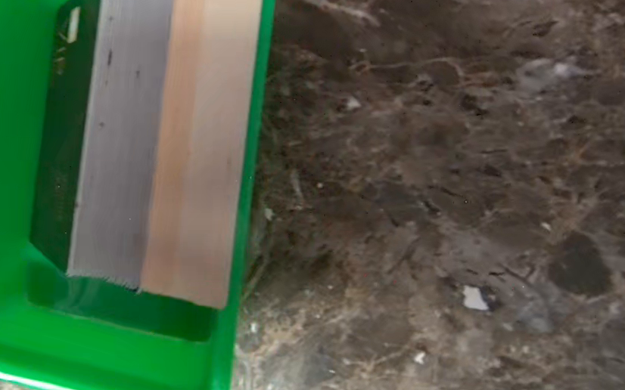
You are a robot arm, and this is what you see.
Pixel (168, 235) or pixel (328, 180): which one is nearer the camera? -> pixel (168, 235)
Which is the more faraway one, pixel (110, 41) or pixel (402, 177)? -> pixel (402, 177)
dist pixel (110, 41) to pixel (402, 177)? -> 10.3 cm
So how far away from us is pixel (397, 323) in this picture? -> 18.4 cm
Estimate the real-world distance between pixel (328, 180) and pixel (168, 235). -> 6.4 cm
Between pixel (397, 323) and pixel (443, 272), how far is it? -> 2.1 cm
